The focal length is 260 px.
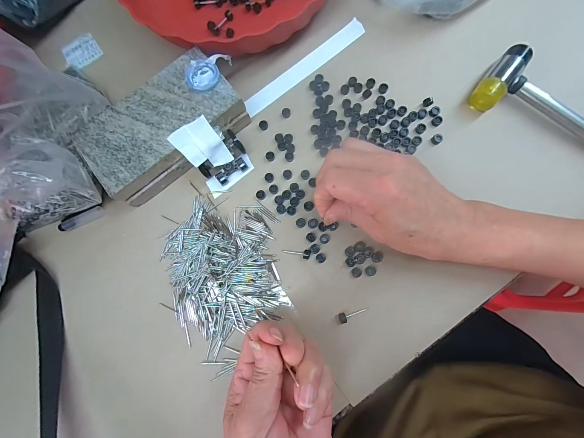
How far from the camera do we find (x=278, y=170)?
26.4 centimetres

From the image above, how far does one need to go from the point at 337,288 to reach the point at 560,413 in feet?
0.707

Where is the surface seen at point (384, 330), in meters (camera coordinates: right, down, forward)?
(0.083, 0.100, 0.231)

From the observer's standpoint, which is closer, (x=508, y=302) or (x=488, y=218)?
(x=488, y=218)

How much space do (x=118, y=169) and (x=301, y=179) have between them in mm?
169

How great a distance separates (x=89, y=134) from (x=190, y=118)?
0.319 feet

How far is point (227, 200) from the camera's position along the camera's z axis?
0.262 meters

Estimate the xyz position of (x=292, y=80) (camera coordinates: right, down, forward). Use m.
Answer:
(0.001, -0.151, 0.281)

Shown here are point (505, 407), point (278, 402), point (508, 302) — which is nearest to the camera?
point (278, 402)

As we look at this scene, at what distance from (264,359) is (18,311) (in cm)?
26.0

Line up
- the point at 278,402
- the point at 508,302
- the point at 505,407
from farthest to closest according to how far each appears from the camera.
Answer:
1. the point at 508,302
2. the point at 505,407
3. the point at 278,402

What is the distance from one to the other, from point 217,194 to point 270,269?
0.307 feet

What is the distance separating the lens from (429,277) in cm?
23.3

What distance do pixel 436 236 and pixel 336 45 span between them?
231mm

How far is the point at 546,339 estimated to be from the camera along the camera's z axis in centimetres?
96.1

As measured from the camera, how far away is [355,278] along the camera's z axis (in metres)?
0.240

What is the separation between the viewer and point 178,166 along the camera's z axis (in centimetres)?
25.6

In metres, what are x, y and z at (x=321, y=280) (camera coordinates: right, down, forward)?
(0.027, 0.057, 0.242)

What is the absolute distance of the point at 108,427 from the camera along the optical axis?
0.780ft

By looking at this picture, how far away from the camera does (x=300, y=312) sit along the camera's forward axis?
9.35 inches

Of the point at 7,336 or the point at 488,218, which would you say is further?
the point at 7,336

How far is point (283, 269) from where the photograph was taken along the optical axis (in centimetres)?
24.6
